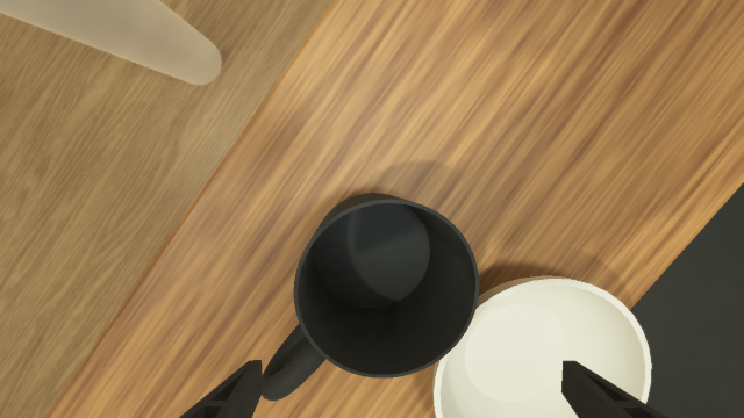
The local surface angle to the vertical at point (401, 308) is 6°.
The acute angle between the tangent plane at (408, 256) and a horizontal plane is 0°.
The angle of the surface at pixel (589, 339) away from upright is 44°.
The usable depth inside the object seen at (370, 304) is 5.7 cm.
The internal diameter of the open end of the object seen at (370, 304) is 6.8 cm.
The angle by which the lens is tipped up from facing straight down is 11°.
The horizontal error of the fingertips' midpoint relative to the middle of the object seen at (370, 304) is 0.9 cm.
